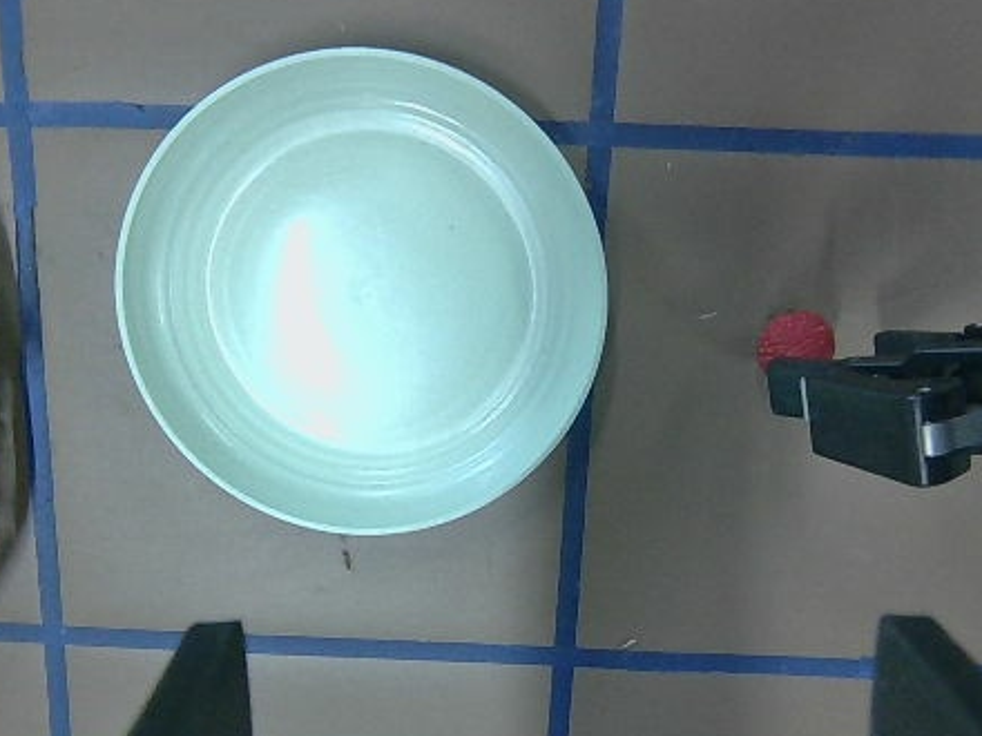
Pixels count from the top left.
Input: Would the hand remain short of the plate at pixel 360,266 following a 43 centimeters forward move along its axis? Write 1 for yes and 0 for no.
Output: 0
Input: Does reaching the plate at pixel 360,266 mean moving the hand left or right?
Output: left
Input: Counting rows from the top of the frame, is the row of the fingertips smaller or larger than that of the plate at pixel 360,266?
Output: larger
